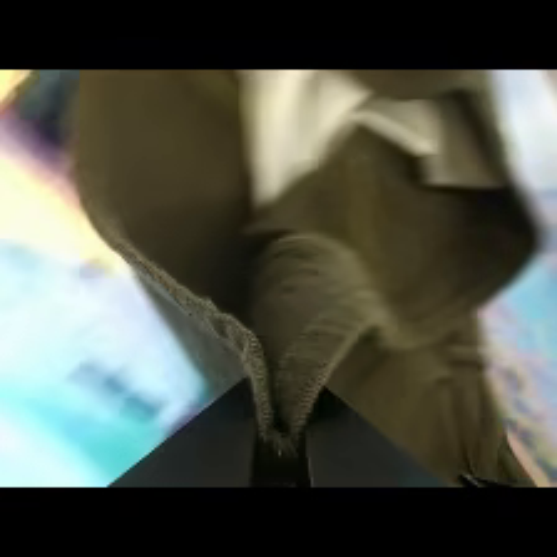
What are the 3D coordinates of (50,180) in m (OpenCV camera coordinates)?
(-0.086, -0.044, 0.245)

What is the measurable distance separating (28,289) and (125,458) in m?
0.08

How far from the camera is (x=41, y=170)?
242mm

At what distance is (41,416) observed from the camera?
0.726 ft

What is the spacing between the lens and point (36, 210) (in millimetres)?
237

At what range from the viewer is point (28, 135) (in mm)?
242

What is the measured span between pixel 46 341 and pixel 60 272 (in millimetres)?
29

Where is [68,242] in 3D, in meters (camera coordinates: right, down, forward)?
(-0.078, -0.019, 0.244)

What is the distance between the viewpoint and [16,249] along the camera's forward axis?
0.23 meters

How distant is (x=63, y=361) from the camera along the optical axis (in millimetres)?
232

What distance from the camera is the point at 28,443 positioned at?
0.709 ft

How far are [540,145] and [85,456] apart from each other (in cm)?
73.1

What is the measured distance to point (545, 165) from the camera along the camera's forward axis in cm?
76.4

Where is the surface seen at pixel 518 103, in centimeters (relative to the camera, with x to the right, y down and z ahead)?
(32.1, -23.0, 74.1)

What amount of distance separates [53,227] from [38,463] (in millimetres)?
92

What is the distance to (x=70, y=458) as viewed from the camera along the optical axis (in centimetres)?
22.6
